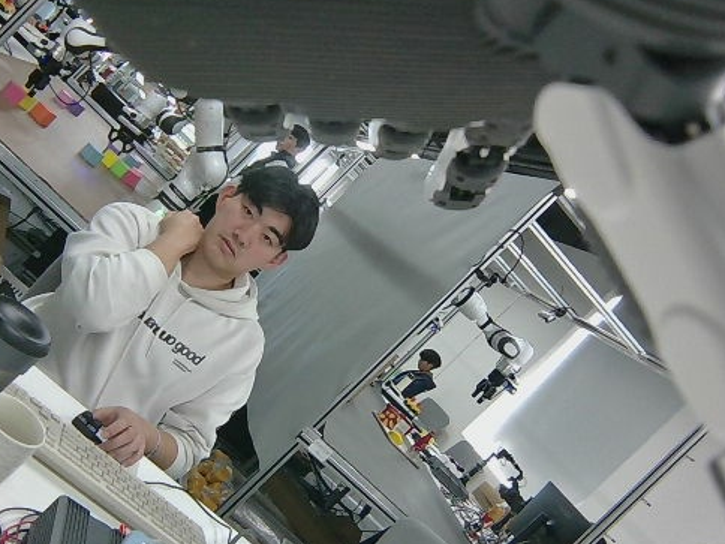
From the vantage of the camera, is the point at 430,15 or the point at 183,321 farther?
the point at 183,321

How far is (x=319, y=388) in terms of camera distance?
250.9 cm

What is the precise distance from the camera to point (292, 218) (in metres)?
1.286

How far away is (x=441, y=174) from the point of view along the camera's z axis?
20.0 centimetres

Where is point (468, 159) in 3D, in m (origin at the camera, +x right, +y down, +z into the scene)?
(0.027, -0.029, 0.179)

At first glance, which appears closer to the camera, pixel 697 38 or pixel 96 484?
pixel 697 38

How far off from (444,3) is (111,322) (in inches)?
49.68

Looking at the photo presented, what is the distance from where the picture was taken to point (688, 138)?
7.8 centimetres

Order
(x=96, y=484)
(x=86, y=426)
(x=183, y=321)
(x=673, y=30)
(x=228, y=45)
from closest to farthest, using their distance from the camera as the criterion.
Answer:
(x=673, y=30)
(x=228, y=45)
(x=96, y=484)
(x=86, y=426)
(x=183, y=321)

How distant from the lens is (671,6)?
67 millimetres

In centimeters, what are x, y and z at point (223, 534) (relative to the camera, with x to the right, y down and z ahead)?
(-24.0, 45.5, 118.4)

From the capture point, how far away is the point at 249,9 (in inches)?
3.29

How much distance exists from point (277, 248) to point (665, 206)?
1252mm

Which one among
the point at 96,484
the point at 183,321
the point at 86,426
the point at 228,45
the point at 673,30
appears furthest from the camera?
the point at 183,321

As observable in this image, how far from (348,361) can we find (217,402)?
1137 millimetres

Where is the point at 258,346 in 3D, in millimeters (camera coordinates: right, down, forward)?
(-219, 158, 1447)

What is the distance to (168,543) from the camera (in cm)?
99.6

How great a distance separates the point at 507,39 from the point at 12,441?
792 millimetres

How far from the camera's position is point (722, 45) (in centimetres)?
7.0

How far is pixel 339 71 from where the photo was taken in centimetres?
9.3

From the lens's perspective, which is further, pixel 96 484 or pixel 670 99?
pixel 96 484

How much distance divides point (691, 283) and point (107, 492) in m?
1.004

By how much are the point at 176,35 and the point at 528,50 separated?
0.147 ft
